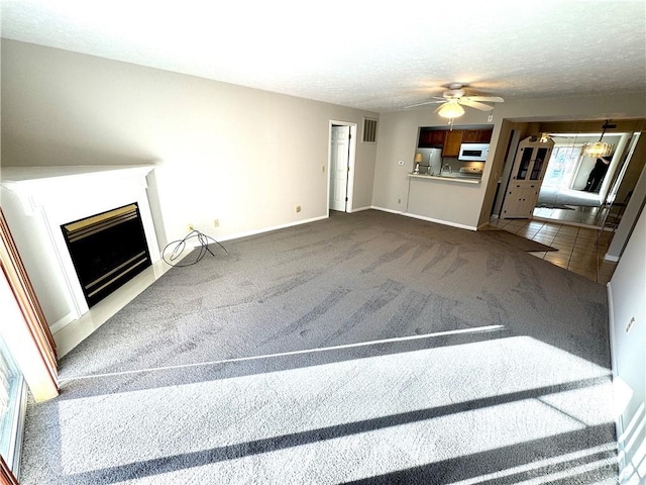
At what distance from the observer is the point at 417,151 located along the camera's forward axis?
6008mm

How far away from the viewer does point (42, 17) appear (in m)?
1.81

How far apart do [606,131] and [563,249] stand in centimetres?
359

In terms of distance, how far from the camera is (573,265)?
3.84 m

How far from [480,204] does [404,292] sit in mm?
3390

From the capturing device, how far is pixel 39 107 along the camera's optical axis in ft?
7.89

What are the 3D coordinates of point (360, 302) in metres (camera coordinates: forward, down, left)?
(2.75, 0.65, -0.41)

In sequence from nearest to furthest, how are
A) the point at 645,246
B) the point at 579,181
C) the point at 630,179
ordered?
the point at 645,246 → the point at 630,179 → the point at 579,181

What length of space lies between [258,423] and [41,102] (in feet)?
11.2

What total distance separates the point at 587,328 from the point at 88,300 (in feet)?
15.7

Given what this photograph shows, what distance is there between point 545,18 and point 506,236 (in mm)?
4214

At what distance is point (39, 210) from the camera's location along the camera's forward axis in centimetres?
196

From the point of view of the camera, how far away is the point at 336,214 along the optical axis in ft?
20.4

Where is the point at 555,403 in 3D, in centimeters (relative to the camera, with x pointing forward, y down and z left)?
(171, 108, -156)

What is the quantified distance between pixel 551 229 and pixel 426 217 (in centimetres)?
264

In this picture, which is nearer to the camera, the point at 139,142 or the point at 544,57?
the point at 544,57

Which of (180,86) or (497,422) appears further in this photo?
(180,86)

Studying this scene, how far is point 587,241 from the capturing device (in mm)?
4910

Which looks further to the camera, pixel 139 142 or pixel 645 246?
pixel 139 142

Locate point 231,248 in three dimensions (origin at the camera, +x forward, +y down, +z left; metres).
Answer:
(4.03, 0.09, 1.44)

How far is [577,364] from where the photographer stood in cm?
203

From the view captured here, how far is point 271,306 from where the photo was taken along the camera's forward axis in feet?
8.66

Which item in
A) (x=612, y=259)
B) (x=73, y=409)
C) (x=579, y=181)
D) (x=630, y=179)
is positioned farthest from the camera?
(x=579, y=181)
